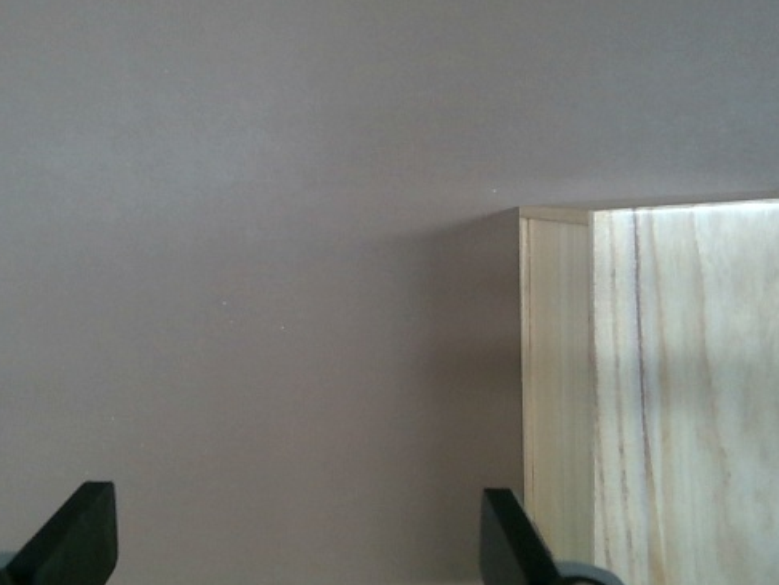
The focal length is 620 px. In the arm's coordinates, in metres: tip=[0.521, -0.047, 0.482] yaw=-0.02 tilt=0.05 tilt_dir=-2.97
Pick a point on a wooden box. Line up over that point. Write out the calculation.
Wooden box: pixel (683, 326)
Going straight down, the gripper lands at: (354, 302)
Gap right in the image ≈ 0.234 m
Gap up in the image ≈ 0.007 m (measured in the arm's xy plane; from this camera angle, the point appears below the landing spot)
Image right, in the arm's axes = (cos(yaw), sin(yaw)) = (cos(-0.02), sin(-0.02)) = (1.000, -0.020)
Image up, in the arm's axes = (-sin(yaw), cos(yaw)) = (0.020, 1.000)
Move = gap right × image right + gap up × image up = 0.234 × (1.000, -0.020) + 0.007 × (0.020, 1.000) = (0.234, 0.002) m
Target = tip + move = (0.521, -0.047) + (0.234, 0.002) = (0.755, -0.045) m
Distance to move = √(0.234² + 0.002²) = 0.234 m
Lined up before the move (within 0.02 m)? 0.234 ≥ 0.02, so no
